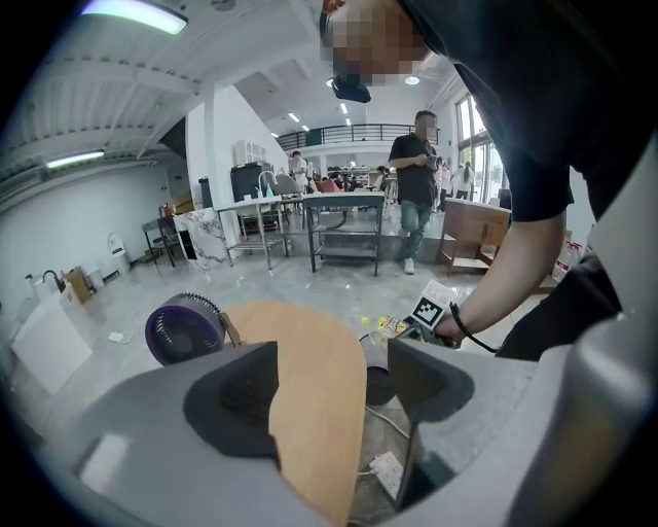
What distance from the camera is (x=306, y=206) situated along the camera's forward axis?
134.2 cm

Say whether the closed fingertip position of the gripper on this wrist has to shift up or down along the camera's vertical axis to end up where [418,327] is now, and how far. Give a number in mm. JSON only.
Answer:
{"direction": "down", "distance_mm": 95}

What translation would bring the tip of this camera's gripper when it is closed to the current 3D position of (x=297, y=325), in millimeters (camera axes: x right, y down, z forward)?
(-100, 108, 290)

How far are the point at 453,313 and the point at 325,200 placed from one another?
124.5 cm

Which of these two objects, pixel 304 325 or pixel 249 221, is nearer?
pixel 304 325

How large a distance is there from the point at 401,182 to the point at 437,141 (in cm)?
681.4

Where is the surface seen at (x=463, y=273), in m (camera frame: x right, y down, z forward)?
(1.489, 0.079, 1.450)

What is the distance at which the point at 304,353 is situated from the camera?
0.32m

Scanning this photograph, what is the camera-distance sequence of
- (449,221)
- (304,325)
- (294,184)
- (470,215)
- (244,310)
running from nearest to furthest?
(304,325) → (244,310) → (470,215) → (449,221) → (294,184)

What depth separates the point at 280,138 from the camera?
5427 millimetres

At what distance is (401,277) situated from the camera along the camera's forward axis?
1.48 meters

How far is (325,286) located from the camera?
1.40m

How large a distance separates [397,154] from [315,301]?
1.49 meters

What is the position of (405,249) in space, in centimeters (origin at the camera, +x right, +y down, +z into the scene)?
(87.2, -19.7, 172.4)

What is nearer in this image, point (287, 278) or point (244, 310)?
point (244, 310)

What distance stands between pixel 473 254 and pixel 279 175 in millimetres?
2601

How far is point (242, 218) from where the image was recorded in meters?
2.01

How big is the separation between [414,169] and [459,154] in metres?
5.59

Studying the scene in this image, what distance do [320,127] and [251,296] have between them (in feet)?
23.27

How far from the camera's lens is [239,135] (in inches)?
98.02

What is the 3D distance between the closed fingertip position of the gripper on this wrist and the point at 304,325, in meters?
0.32

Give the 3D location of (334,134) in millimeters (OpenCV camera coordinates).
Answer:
(125, -5398, 5219)

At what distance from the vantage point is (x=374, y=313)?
106.1 cm

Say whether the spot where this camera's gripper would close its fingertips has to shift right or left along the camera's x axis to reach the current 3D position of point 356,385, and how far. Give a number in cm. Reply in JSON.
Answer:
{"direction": "right", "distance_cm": 3.8}

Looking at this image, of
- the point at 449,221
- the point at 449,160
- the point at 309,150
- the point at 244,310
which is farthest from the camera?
the point at 309,150

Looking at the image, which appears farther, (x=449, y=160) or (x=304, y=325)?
(x=449, y=160)

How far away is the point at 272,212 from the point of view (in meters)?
1.87
